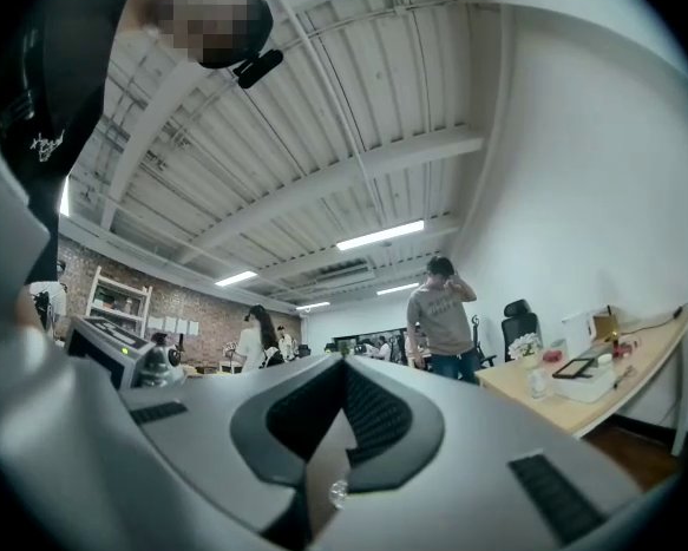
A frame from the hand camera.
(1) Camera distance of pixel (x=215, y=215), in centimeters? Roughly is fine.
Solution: Roughly 239 cm.
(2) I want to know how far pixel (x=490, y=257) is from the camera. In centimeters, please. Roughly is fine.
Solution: Roughly 227 cm.
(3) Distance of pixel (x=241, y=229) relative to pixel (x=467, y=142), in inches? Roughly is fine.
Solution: Roughly 120 in.
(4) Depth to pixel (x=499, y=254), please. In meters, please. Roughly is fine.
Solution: Roughly 1.99 m.
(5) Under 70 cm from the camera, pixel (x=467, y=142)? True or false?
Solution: False.
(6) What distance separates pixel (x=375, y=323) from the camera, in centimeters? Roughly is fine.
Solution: Roughly 508 cm.
